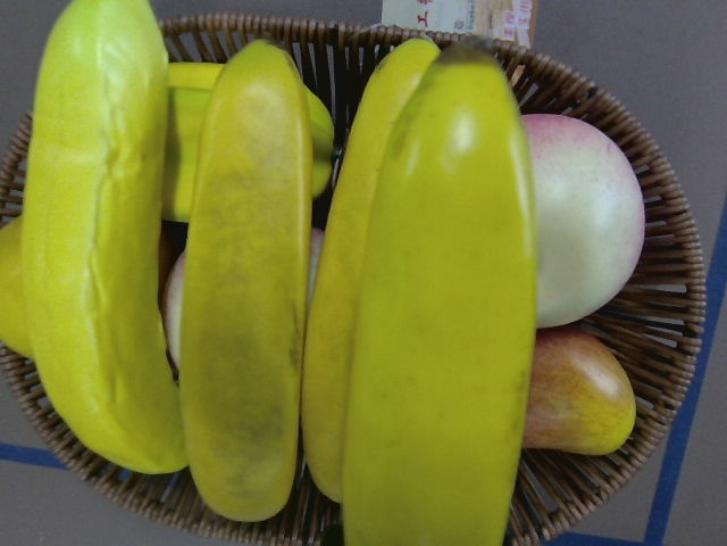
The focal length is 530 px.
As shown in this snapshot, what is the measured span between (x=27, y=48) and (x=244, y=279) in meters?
0.202

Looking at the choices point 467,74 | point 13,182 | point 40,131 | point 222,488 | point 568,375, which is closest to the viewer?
point 467,74

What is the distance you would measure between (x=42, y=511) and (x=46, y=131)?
0.243m

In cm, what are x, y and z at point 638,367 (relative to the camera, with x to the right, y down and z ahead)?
(12.4, 4.4, 23.7)

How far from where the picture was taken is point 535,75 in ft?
0.692

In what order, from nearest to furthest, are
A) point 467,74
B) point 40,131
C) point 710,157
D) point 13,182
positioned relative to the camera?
point 467,74, point 40,131, point 13,182, point 710,157

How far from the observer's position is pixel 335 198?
16.2 centimetres

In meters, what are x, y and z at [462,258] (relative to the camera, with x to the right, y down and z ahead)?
(0.020, -0.003, 0.105)

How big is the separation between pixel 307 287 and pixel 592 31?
190 millimetres

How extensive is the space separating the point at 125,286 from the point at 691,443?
0.280m

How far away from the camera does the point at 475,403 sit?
0.358ft

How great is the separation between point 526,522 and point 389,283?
180 millimetres

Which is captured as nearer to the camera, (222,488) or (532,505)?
(222,488)

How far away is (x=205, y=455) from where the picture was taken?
6.85 inches

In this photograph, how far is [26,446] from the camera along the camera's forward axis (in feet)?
0.950

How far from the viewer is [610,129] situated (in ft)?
0.703

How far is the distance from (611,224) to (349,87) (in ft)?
0.397

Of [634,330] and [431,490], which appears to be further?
[634,330]

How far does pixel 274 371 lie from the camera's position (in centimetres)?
16.5

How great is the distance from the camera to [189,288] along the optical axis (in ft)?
0.532

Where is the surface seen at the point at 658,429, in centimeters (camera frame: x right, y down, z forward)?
(12.6, 6.8, 22.5)

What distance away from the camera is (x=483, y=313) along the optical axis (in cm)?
10.7

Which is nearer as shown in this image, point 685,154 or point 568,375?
point 568,375
